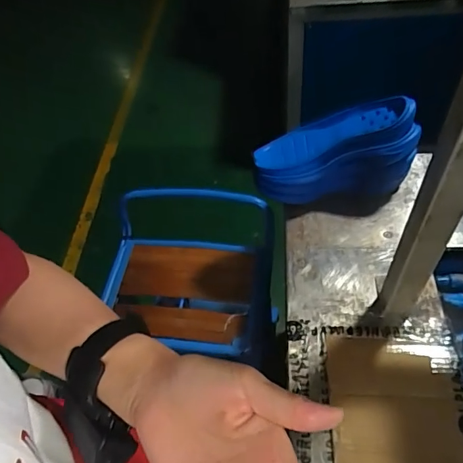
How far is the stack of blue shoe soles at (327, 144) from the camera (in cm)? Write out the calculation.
Edges: (255, 176), (419, 139)
Physical size ≈ 30.3 cm
Size in the image = √((419 - 255)² + (176 - 139)²) = 168 px
Focal length ≈ 430 px
Distance from the camera = focal length × physical size / size in the image = 430 × 30.3 / 168 = 77.6 cm
